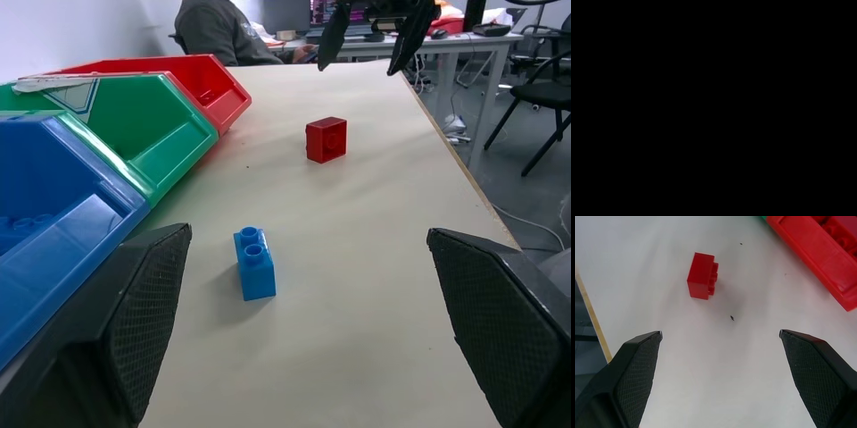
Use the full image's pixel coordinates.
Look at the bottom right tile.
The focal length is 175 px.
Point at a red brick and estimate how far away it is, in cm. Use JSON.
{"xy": [702, 276], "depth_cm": 15.4}
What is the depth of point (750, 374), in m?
0.16
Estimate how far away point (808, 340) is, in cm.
7.8
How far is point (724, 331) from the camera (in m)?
0.17
